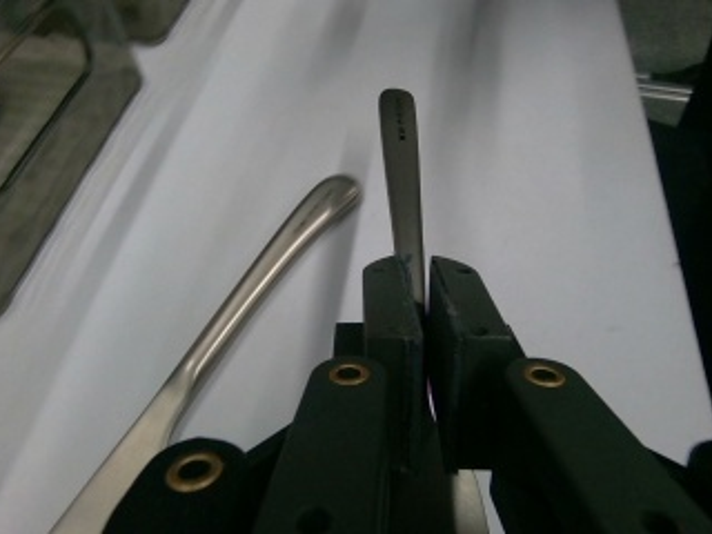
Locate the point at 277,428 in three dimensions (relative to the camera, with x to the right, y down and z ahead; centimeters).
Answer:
(-2.7, 5.5, 16.5)

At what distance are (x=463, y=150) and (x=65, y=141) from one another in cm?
17.6

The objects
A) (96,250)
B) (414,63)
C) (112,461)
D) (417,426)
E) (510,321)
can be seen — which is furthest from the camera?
(414,63)

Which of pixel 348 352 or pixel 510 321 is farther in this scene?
pixel 510 321

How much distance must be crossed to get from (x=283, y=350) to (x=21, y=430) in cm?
9.1

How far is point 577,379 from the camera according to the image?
0.070 m

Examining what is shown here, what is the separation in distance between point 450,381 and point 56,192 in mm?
197

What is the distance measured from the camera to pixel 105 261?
20.1 cm

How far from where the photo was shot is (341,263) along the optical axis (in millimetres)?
199

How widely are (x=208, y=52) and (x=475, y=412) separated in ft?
0.863

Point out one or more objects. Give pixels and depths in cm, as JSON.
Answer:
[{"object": "flat steel handle", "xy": [401, 185], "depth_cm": 14.2}, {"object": "rounded utensil", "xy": [259, 277], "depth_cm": 19.5}]

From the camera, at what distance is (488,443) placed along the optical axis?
0.079 metres

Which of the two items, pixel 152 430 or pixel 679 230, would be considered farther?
pixel 679 230

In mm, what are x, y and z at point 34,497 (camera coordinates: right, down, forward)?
(-102, 73, 156)

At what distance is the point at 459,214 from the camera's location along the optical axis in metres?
0.210

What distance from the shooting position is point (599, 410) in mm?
62

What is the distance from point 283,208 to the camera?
21.4 centimetres

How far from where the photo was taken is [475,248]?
0.201m
